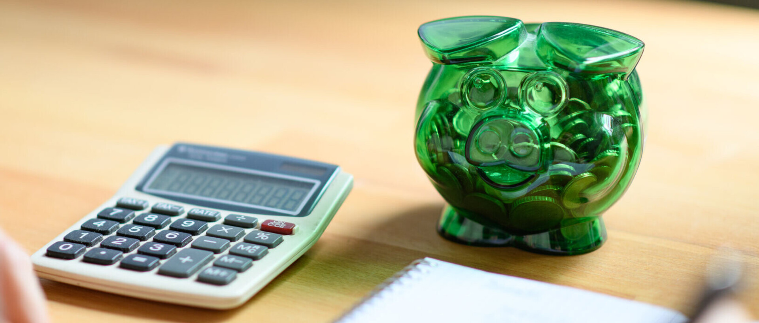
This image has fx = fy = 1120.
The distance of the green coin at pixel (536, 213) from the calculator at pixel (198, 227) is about 0.14 m.
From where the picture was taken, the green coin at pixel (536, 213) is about 0.45 m away.
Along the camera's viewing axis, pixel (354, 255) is 0.48 m out.
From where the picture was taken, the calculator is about 0.46 m away.
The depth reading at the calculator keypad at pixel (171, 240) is 0.45 m.
